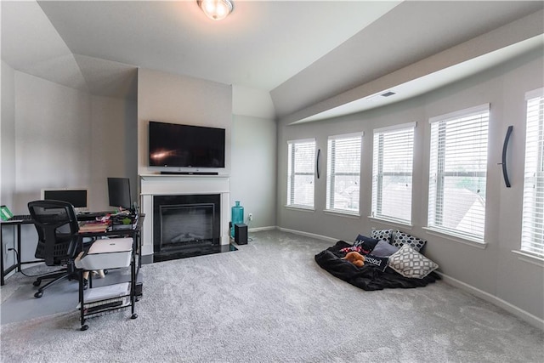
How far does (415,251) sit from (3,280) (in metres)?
5.09

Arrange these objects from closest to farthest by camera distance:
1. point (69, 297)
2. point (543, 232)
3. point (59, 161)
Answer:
point (543, 232)
point (69, 297)
point (59, 161)

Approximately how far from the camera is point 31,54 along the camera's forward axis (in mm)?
3006

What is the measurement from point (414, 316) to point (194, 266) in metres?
2.74

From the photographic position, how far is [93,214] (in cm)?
336

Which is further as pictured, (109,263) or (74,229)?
(74,229)

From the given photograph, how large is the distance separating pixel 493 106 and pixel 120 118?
548 centimetres

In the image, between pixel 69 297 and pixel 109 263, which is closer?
pixel 109 263

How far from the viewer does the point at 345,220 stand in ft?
14.8

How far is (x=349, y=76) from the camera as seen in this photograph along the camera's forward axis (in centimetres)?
354

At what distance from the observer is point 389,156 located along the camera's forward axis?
388 centimetres

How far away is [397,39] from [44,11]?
3860mm

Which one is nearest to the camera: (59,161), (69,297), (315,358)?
(315,358)

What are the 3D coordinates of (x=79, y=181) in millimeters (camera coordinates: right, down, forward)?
(-3263, 0, 4031)

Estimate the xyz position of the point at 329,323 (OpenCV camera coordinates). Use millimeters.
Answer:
(515, 1275, 2137)

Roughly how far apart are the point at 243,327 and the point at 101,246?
1.52 meters

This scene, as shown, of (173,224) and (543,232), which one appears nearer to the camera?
(543,232)

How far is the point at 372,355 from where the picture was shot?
1.76 meters

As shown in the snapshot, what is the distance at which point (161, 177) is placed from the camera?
12.8 feet

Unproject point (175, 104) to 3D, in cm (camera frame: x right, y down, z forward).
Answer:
(-162, -130, 400)

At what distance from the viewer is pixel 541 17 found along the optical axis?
1.88 m

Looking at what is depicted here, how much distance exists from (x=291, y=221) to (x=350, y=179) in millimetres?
1699

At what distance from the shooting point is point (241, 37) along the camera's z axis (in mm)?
2967
